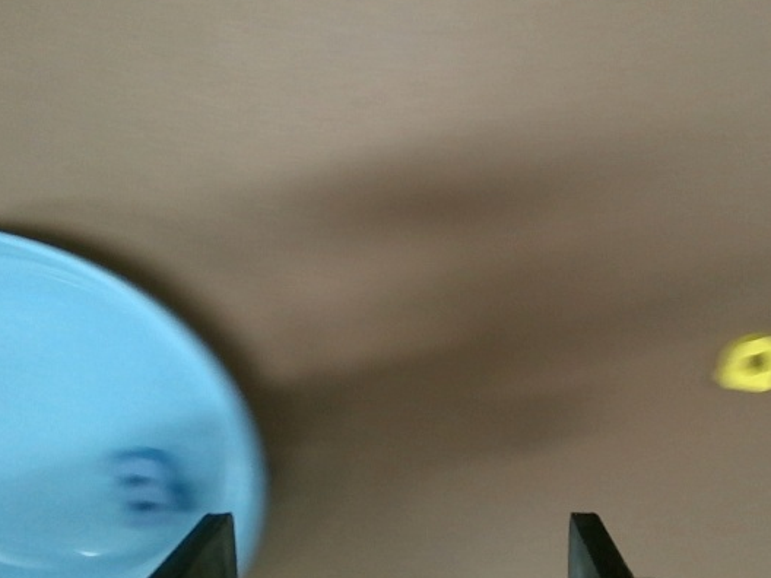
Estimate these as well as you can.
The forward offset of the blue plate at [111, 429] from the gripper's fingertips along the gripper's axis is 0.075 metres.
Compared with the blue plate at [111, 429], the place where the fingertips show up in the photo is lower.
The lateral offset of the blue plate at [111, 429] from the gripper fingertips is 0.129 metres to the left.
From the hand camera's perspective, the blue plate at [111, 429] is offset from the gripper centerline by 0.005 metres up.
